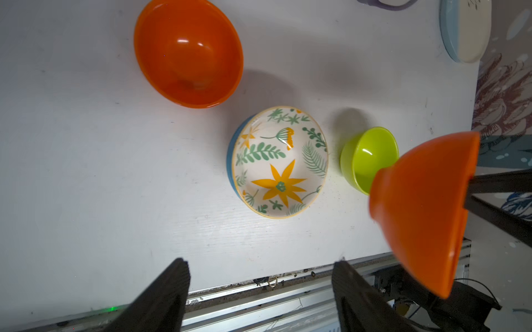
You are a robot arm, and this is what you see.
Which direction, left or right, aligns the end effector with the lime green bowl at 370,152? right
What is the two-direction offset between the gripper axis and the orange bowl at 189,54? 9.5 cm to the left; 9.6 cm up
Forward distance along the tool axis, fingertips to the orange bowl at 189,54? 21.1 cm
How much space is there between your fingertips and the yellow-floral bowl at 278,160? 17.3 cm
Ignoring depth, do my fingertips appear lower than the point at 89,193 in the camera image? yes
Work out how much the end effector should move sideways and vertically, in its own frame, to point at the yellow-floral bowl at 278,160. 2.1 cm to the right; 2.7 cm down
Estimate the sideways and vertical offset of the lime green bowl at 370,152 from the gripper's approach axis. 20.1 cm to the right; 5.5 cm down
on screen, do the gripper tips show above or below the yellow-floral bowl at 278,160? below
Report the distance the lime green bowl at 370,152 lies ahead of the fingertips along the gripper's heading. 25.8 cm
